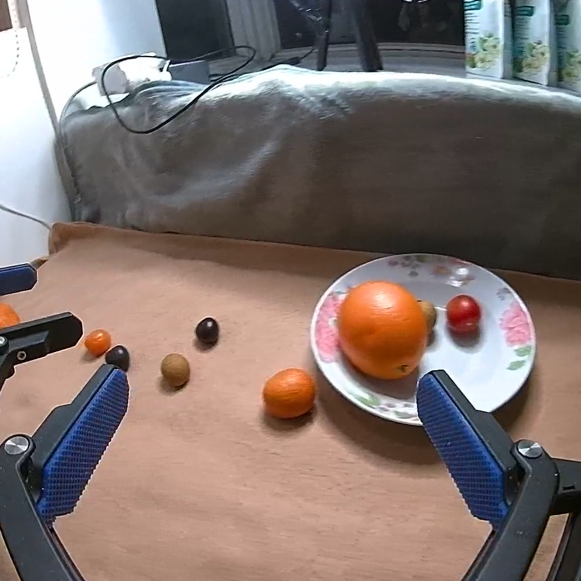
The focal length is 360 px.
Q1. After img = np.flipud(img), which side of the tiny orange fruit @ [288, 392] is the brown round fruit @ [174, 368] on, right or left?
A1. Left.

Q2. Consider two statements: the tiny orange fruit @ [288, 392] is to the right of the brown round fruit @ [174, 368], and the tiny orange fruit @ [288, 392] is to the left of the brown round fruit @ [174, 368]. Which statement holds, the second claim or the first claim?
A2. The first claim.

